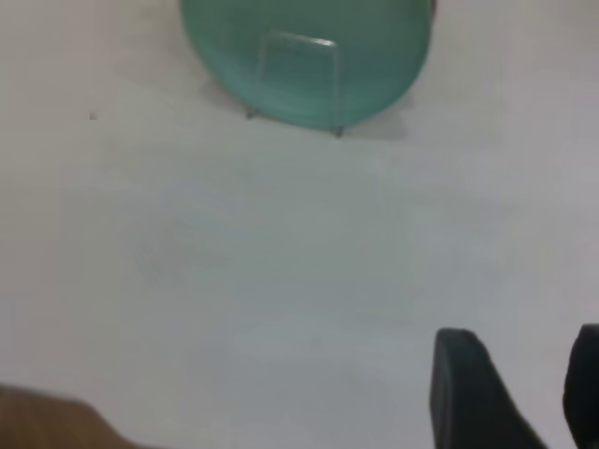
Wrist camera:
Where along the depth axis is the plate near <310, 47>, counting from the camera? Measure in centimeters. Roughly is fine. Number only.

51

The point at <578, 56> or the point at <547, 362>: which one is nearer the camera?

point at <547, 362>

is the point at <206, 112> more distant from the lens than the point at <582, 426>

Yes.

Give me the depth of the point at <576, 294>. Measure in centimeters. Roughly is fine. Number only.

46

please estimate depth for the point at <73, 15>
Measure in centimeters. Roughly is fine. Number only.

58

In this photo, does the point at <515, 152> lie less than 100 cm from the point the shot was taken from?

Yes.

